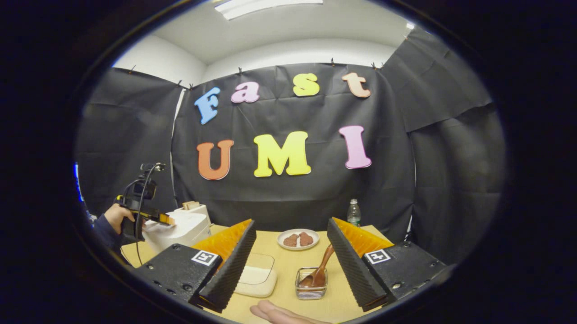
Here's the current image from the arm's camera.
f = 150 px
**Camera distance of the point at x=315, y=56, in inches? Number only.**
42

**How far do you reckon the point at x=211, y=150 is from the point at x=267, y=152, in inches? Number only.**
17

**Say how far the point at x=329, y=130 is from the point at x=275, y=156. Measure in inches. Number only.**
16

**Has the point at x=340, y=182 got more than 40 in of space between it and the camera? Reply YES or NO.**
NO

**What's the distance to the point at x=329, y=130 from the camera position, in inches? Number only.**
36

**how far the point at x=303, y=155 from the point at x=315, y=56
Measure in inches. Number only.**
47

